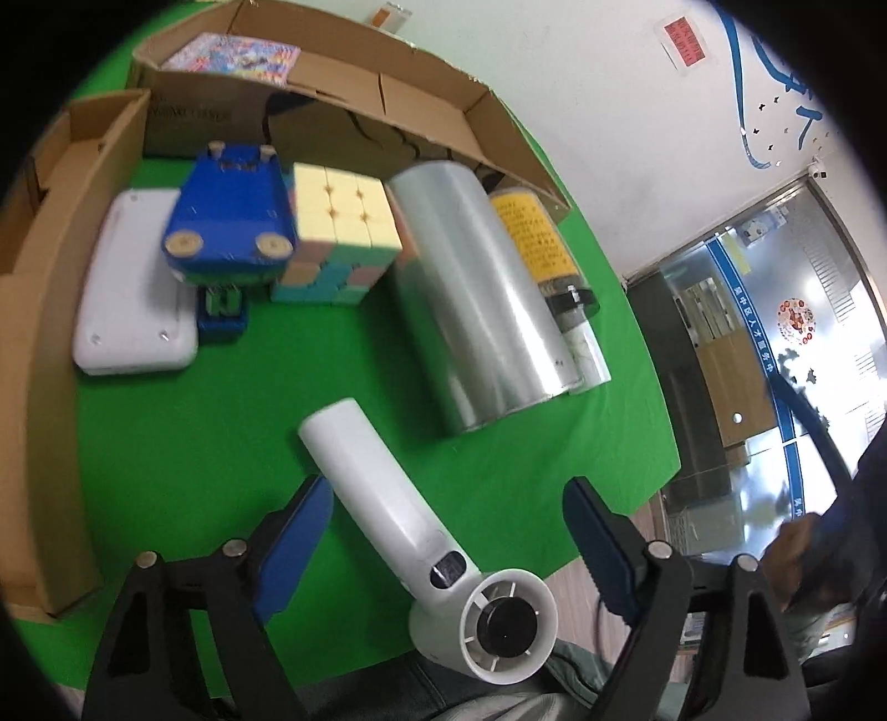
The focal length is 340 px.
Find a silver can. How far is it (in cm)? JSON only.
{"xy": [476, 321], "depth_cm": 17.8}
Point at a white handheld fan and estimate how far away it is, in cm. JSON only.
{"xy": [410, 516], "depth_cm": 14.4}
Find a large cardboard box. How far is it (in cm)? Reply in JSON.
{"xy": [433, 116], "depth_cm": 38.6}
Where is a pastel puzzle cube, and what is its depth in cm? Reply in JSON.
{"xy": [341, 233], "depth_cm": 14.6}
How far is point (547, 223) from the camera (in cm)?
24.8
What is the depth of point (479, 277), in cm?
18.0
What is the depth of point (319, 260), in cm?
15.1
